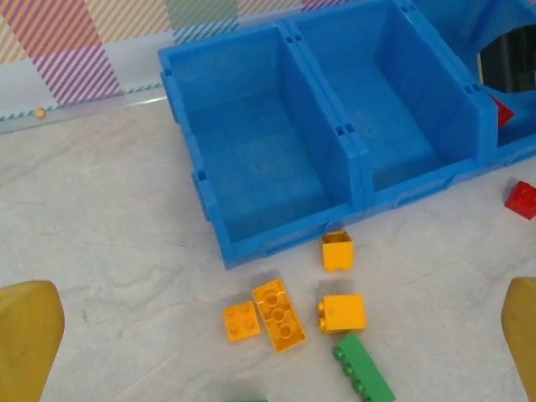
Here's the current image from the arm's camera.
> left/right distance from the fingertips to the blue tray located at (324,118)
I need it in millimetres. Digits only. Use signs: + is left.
-49
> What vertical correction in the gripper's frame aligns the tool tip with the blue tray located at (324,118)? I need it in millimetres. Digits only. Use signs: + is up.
-110
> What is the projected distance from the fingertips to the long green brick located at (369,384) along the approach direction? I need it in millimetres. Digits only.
184
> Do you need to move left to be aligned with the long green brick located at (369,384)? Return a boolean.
false
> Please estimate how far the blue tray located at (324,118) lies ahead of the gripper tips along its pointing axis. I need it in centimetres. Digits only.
34.8
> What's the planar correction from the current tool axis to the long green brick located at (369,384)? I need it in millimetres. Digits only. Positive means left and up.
-82, -296
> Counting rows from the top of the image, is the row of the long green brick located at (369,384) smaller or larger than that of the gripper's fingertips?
larger
